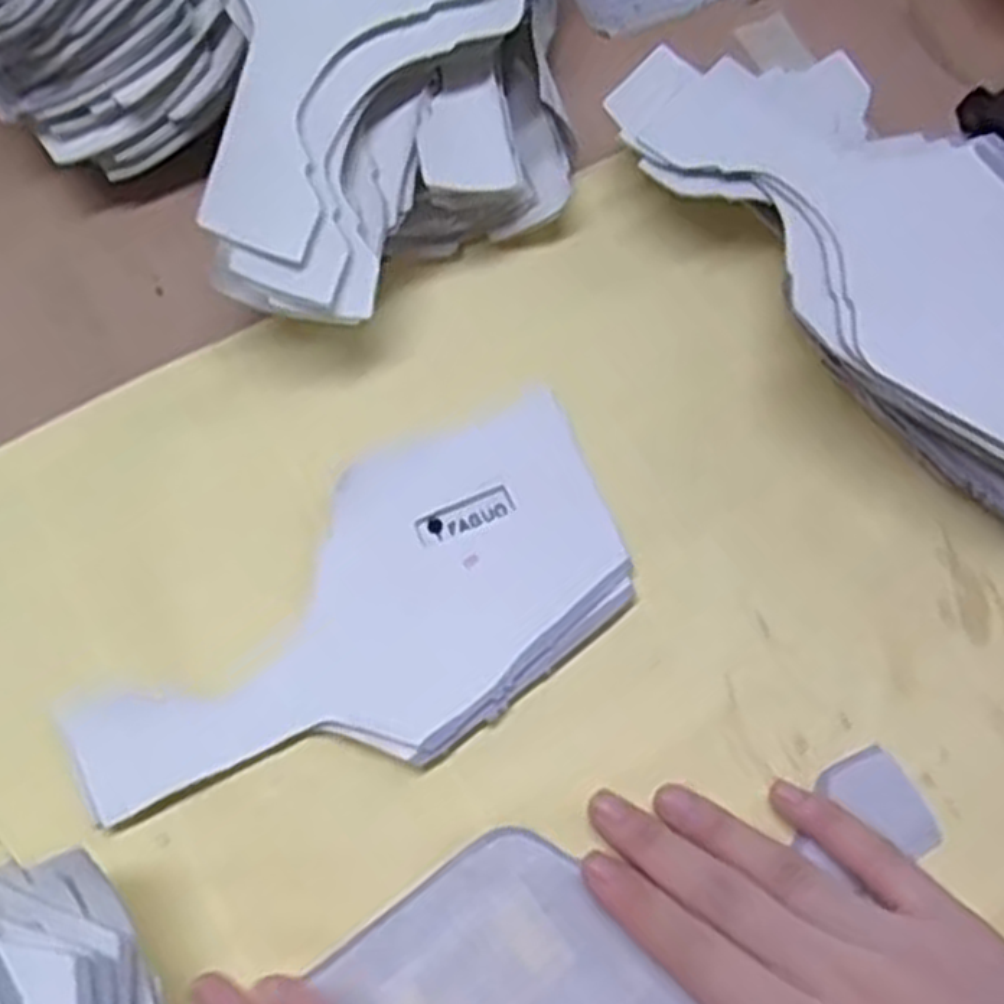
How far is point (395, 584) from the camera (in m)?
0.361
